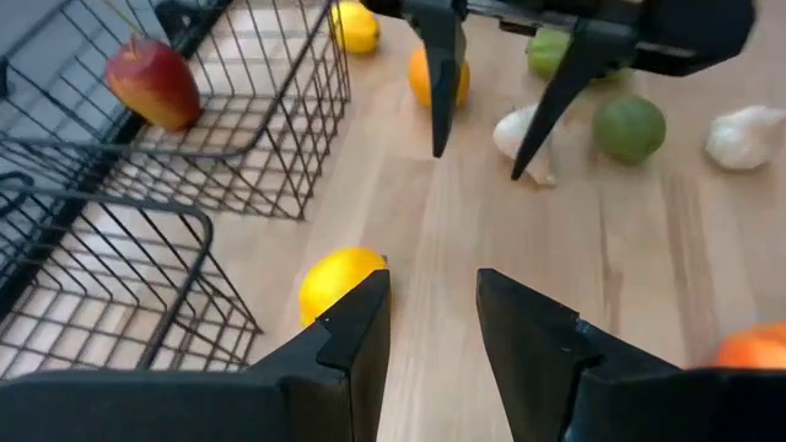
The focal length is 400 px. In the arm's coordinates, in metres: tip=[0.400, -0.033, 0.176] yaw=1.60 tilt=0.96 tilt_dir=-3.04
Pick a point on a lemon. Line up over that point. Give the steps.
Lemon: at (345, 268)
Spot straight below the gripper: (444, 412)
Error right in the image: about -0.060 m
Error up in the image: about 0.082 m
Image right, in the arm's axes = (cos(yaw), sin(yaw)) = (cos(1.60), sin(1.60)) = (-0.029, 1.000)
Image up, in the arm's axes = (-sin(yaw), cos(yaw)) = (-1.000, -0.029)
Move = error right * image right + error up * image up = -0.060 * (-0.029, 1.000) + 0.082 * (-1.000, -0.029) = (-0.080, -0.062) m
New position = tip + move = (0.400, -0.033) + (-0.080, -0.062) = (0.320, -0.095) m
Length of the move = sqrt((-0.080)^2 + (-0.062)^2) = 0.101 m
Lined up to begin with (within 0.02 m)? 0.101 >= 0.02, so no
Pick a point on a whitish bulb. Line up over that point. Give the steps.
Whitish bulb: at (746, 133)
Spot straight below the gripper: (444, 412)
Error right in the image: about 0.241 m
Error up in the image: about 0.180 m
Image right, in the arm's axes = (cos(yaw), sin(yaw)) = (cos(1.60), sin(1.60)) = (-0.029, 1.000)
Image up, in the arm's axes = (-sin(yaw), cos(yaw)) = (-1.000, -0.029)
Move = error right * image right + error up * image up = 0.241 * (-0.029, 1.000) + 0.180 * (-1.000, -0.029) = (-0.187, 0.236) m
New position = tip + move = (0.400, -0.033) + (-0.187, 0.236) = (0.213, 0.203) m
Length of the move = sqrt((-0.187)^2 + 0.236^2) = 0.301 m
Lined up to begin with (within 0.02 m)? 0.301 >= 0.02, so no
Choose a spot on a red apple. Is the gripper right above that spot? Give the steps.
Red apple: at (149, 74)
Spot straight below the gripper: (444, 412)
Error right in the image: about -0.268 m
Error up in the image: about 0.298 m
Image right, in the arm's axes = (cos(yaw), sin(yaw)) = (cos(1.60), sin(1.60)) = (-0.029, 1.000)
Image up, in the arm's axes = (-sin(yaw), cos(yaw)) = (-1.000, -0.029)
Move = error right * image right + error up * image up = -0.268 * (-0.029, 1.000) + 0.298 * (-1.000, -0.029) = (-0.290, -0.277) m
New position = tip + move = (0.400, -0.033) + (-0.290, -0.277) = (0.110, -0.310) m
Length of the move = sqrt((-0.290)^2 + (-0.277)^2) = 0.401 m
Lined up (within 0.02 m)? 0.401 >= 0.02, so no
